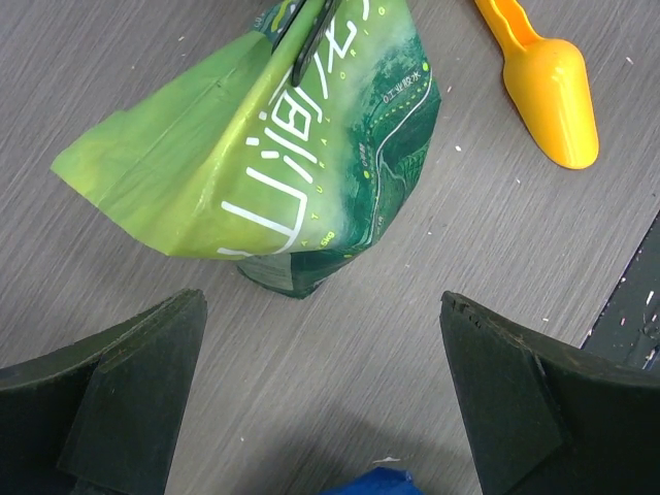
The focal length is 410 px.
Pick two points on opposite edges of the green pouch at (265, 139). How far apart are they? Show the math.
Actual size ≈ 13.2 cm
Endpoints: (210, 57), (347, 262)
Size in the image = sqrt((347 - 210)^2 + (262 - 57)^2) = 247 px
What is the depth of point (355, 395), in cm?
34.8
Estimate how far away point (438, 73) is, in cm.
36.0
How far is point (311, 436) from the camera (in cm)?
34.4
